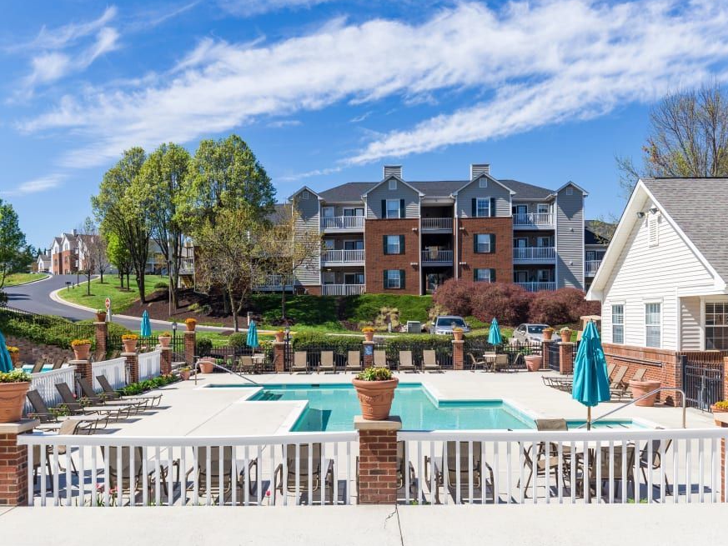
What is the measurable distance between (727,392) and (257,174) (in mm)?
36871

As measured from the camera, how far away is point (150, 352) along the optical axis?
22708 millimetres

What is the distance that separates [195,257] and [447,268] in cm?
2092

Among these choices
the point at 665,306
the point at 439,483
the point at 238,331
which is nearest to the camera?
the point at 439,483

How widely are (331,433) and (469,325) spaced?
32867 mm

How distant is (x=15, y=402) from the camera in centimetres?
686

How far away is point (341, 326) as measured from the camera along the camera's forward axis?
1671 inches

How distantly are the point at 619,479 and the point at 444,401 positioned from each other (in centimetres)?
971

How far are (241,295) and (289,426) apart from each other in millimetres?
34262

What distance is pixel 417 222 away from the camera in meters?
45.9

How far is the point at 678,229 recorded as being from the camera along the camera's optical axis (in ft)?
53.1

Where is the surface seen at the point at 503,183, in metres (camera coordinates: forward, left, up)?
(49.69, -12.09, 7.75)

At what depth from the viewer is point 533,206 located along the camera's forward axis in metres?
48.1

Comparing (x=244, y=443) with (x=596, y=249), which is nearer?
(x=244, y=443)

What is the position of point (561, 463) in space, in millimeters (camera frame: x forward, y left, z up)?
(6883, -2374, -2283)

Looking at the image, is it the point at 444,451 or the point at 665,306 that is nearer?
the point at 444,451

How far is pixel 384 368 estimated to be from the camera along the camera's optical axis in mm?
7136

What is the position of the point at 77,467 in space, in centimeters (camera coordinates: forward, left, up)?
(953, 477, -324)

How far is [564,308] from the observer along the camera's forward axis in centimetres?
3962

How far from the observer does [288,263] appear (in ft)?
136

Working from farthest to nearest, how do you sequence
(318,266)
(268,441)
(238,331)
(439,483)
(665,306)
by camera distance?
(318,266), (238,331), (665,306), (439,483), (268,441)

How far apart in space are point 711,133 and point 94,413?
116 ft

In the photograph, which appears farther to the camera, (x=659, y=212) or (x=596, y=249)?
(x=596, y=249)
